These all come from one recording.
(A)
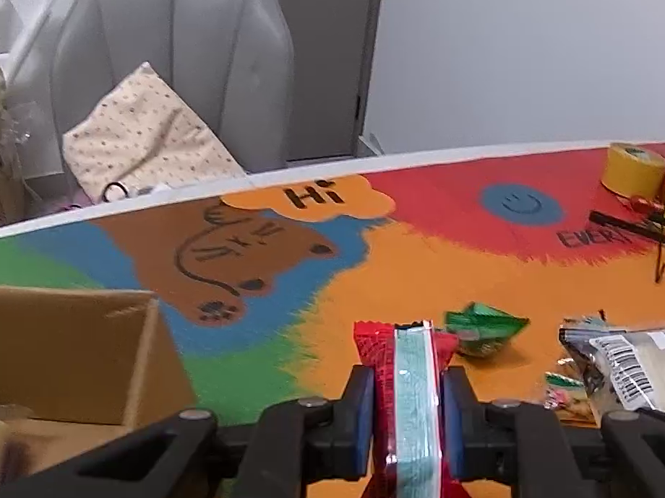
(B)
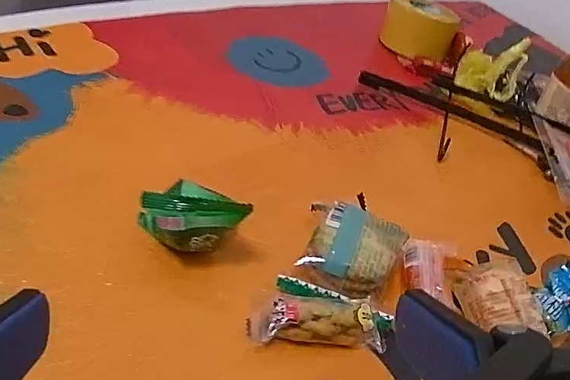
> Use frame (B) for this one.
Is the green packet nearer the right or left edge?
left
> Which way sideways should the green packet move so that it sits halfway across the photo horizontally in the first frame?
left
